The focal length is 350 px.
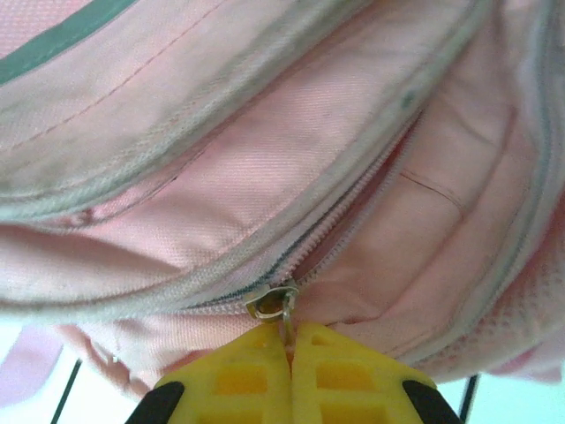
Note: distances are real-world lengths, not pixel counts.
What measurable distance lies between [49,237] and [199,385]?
2.44 inches

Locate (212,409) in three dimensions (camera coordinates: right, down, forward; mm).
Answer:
(-12, 32, 58)

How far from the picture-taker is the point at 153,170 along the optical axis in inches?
3.51

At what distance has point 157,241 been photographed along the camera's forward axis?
90mm

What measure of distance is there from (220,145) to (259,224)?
0.082ft

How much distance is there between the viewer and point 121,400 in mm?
193

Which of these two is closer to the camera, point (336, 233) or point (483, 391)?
point (336, 233)

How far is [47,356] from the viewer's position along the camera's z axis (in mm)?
209

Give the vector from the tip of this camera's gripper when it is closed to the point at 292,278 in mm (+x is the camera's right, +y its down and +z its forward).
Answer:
(1, -17, 4)

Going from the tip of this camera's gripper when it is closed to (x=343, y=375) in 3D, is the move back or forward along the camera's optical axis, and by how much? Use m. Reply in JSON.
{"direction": "back", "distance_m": 0.022}

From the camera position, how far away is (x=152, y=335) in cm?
10.1

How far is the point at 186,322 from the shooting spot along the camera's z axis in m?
0.098

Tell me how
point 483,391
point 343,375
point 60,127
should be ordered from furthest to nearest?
1. point 483,391
2. point 60,127
3. point 343,375

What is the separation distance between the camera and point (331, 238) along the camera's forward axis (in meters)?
0.101

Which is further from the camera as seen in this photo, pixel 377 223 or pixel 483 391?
pixel 483 391

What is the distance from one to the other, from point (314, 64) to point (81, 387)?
21.5 cm

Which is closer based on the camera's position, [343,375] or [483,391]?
[343,375]

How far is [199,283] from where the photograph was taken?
0.288ft

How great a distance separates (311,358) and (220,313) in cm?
3.4

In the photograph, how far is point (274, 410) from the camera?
0.181ft

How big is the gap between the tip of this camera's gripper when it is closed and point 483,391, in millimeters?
118

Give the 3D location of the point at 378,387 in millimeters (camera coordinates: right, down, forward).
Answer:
(17, 30, 61)

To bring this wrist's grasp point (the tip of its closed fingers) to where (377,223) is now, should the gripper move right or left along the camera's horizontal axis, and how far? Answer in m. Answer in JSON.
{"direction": "right", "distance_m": 0.027}

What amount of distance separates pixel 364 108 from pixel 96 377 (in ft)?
0.676

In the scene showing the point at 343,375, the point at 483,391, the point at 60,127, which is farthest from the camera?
the point at 483,391

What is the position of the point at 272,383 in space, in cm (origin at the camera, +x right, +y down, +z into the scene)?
(-0.2, 3.1, 6.3)

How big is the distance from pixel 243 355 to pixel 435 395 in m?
0.037
